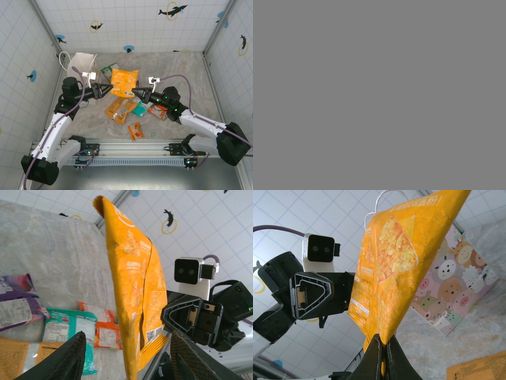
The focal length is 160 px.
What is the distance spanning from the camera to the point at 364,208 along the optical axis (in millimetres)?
674

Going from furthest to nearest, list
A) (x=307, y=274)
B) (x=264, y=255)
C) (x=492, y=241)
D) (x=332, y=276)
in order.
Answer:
(x=264, y=255) → (x=492, y=241) → (x=332, y=276) → (x=307, y=274)

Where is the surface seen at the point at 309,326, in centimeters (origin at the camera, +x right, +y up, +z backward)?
(-30.9, -17.8, -66.7)

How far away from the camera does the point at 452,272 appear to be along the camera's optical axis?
0.364 m

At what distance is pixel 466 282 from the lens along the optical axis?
378 mm

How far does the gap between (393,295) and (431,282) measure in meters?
0.306

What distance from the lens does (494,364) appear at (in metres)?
0.261

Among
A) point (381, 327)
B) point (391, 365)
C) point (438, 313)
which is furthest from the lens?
point (438, 313)

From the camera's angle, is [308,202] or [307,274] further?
[308,202]

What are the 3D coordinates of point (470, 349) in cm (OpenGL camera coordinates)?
(19.8, -14.1, -33.6)

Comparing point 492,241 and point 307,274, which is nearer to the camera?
point 307,274

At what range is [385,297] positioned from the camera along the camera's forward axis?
0.083m

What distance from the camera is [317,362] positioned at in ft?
2.267

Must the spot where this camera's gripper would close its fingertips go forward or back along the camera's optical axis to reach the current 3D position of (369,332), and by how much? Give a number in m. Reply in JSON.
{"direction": "forward", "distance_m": 0.051}

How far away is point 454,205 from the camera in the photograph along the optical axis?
0.206ft

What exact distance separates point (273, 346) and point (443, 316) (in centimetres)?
67.9

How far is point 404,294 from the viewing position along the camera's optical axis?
0.244 ft

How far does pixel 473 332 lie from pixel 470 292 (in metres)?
0.098

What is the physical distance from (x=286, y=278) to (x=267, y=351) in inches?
21.24

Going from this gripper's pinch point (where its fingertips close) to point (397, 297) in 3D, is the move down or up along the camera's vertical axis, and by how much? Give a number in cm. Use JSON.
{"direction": "up", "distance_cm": 2.9}

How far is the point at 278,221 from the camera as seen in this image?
59.6 cm

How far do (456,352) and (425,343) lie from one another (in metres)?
0.108

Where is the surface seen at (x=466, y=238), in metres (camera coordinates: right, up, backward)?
(0.376, 0.202, -0.669)

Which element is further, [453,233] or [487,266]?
[487,266]

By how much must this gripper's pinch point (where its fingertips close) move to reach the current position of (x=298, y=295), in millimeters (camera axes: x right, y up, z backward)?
(-114, 20, -115)

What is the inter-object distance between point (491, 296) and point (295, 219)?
720mm

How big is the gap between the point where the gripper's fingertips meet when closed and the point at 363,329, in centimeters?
7.2
